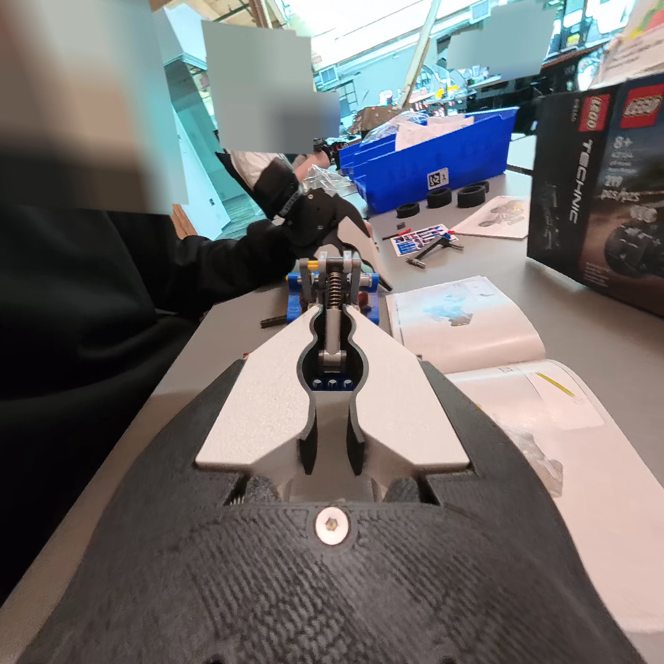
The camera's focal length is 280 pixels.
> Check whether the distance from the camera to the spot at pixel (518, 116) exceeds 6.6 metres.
no
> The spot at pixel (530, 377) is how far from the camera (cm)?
approximately 17.6 centimetres
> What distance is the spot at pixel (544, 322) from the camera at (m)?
approximately 0.226 metres
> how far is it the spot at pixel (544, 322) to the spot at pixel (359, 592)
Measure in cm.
approximately 25.4 centimetres
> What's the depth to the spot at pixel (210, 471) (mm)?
approximately 62 millimetres
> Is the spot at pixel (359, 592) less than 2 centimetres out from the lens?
no
